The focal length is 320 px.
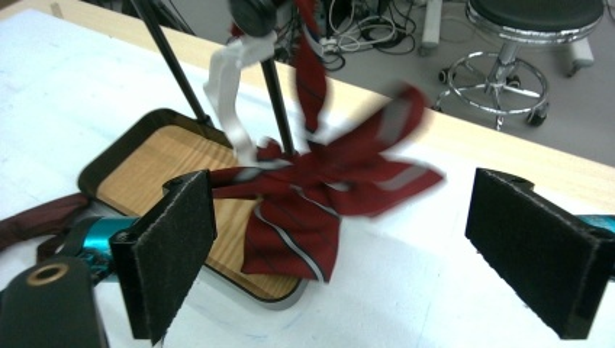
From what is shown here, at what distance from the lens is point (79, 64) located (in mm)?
388

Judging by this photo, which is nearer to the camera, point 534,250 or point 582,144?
point 534,250

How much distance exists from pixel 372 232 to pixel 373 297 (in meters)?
0.05

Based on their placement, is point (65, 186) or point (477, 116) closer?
point (65, 186)

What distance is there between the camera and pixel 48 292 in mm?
52

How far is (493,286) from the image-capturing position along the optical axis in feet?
0.69

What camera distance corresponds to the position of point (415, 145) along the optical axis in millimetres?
285

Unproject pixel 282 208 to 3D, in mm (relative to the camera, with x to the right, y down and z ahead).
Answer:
(-16, 22, 211)

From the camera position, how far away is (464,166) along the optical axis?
0.877 ft

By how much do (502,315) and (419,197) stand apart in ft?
0.31

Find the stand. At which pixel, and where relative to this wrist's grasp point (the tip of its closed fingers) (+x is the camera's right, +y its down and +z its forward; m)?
(279,108), offset (-0.026, -0.050, 0.085)

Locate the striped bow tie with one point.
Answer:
(327, 196)

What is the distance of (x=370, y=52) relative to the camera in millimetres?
1432

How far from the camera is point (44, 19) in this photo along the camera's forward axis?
46.1 cm

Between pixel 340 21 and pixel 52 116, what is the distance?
4.610ft

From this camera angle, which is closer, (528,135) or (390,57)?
(528,135)

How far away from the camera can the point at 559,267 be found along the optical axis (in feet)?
0.22

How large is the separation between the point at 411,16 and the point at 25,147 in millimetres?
1689

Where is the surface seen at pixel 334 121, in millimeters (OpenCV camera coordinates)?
(28, -54, 319)
